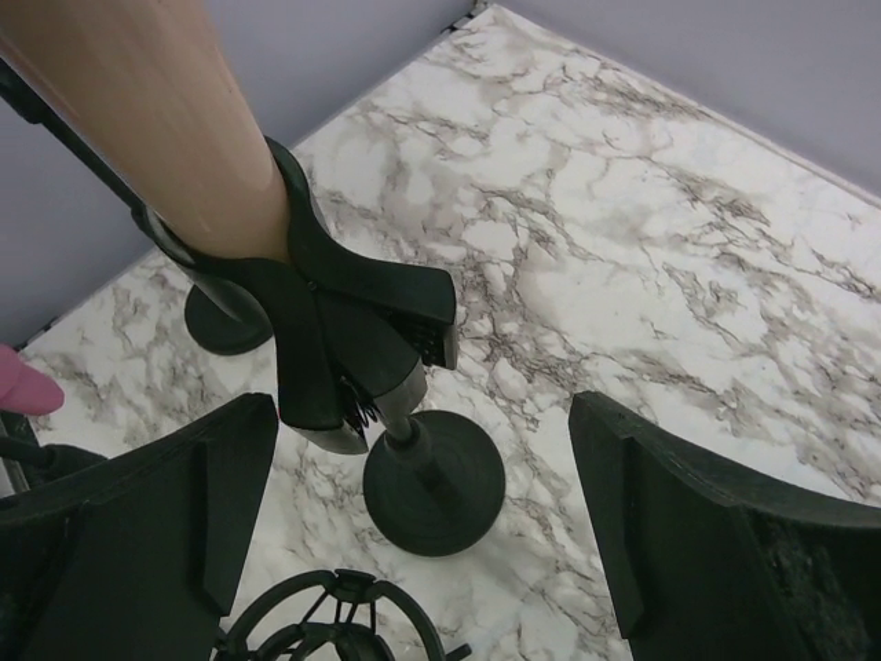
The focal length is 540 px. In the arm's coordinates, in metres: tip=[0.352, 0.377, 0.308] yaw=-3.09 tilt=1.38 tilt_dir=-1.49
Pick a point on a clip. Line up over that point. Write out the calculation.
Clip: pixel (343, 329)
Spot straight below the gripper: (422, 404)
Gap right in the picture ≈ -0.014 m
Gap up in the picture ≈ 0.011 m
Picture right, in the arm's axes = (cos(yaw), sin(yaw)) = (cos(-3.09), sin(-3.09)) = (-0.999, -0.052)
Picture up, in the arm's axes = (-sin(yaw), cos(yaw)) = (0.052, -0.999)
Move = gap right · picture right + gap up · picture up = -0.014 · (-0.999, -0.052) + 0.011 · (0.052, -0.999) = (0.015, -0.010) m
Target = tip + move = (0.352, 0.377) + (0.015, -0.010) = (0.367, 0.367) m
Distance to move = √(0.015² + (-0.010)²) = 0.018 m
Lined up before the move (within 0.02 m)? 0.018 < 0.02, so yes
